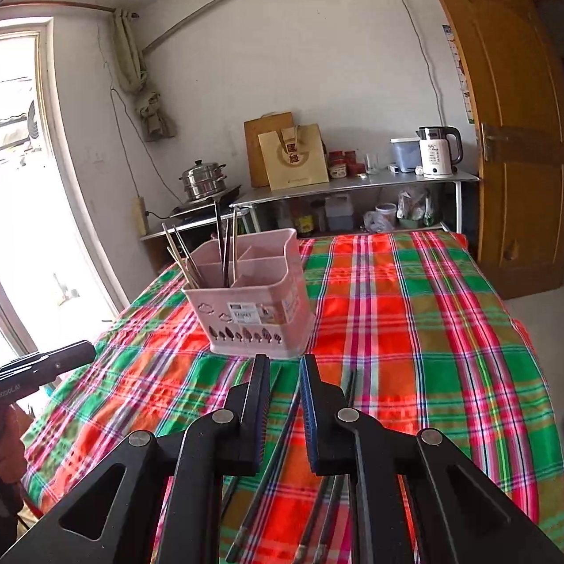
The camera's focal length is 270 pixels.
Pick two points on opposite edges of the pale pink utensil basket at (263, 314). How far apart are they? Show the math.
Real span ≈ 15.2 cm
Edges: (193, 308), (305, 290)
Span in the image = √((305 − 193)² + (308 − 290)²) = 113 px
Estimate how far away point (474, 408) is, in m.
0.205
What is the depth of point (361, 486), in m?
0.051
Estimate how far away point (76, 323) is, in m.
2.366
